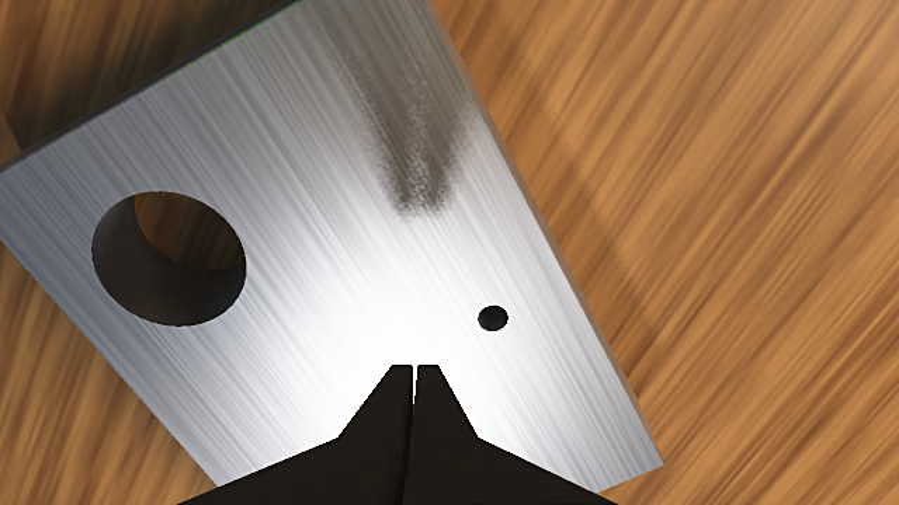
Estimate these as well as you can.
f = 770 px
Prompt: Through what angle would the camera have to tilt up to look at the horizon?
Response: approx. 64 degrees

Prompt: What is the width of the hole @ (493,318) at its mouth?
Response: approx. 0.8 centimeters

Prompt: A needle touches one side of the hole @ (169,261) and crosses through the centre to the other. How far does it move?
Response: approx. 3.8 centimeters

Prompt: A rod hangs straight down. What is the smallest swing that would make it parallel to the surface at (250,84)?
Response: approx. 90 degrees

